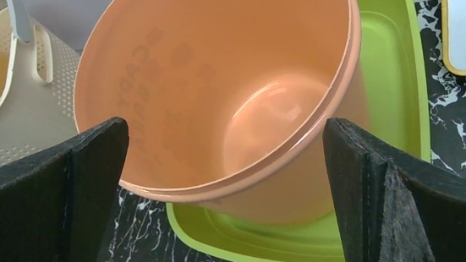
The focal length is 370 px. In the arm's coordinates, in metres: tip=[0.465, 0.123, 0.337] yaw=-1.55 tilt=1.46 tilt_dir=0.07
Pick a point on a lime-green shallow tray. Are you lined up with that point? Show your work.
Lime-green shallow tray: at (300, 248)
Where the gripper would land if lowered vertically: (349, 241)
Offset right in the image ≈ -0.054 m
Offset up in the image ≈ -0.003 m
Image right, in the arm's axes = (cos(yaw), sin(yaw)) = (cos(-1.55), sin(-1.55)) = (0.021, -1.000)
Image up, in the arm's axes = (-sin(yaw), cos(yaw)) = (1.000, 0.021)
Move = offset right × image right + offset up × image up = -0.054 × (0.021, -1.000) + (-0.003) × (1.000, 0.021) = (-0.004, 0.054) m
New position = tip + move = (0.465, 0.123) + (-0.004, 0.054) = (0.461, 0.177) m
Distance to move = √((-0.004)² + 0.054²) = 0.054 m
Lined up (within 0.02 m)? 0.054 ≥ 0.02, so no
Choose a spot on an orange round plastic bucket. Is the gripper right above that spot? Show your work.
Orange round plastic bucket: at (221, 59)
Where the gripper would land if lowered vertically: (349, 241)
Offset right in the image ≈ -0.108 m
Offset up in the image ≈ 0.205 m
Image right, in the arm's axes = (cos(yaw), sin(yaw)) = (cos(-1.55), sin(-1.55)) = (0.021, -1.000)
Image up, in the arm's axes = (-sin(yaw), cos(yaw)) = (1.000, 0.021)
Move = offset right × image right + offset up × image up = -0.108 × (0.021, -1.000) + 0.205 × (1.000, 0.021) = (0.203, 0.112) m
New position = tip + move = (0.465, 0.123) + (0.203, 0.112) = (0.668, 0.235) m
Distance to move = √(0.203² + 0.112²) = 0.232 m
Lined up (within 0.02 m)? 0.232 ≥ 0.02, so no
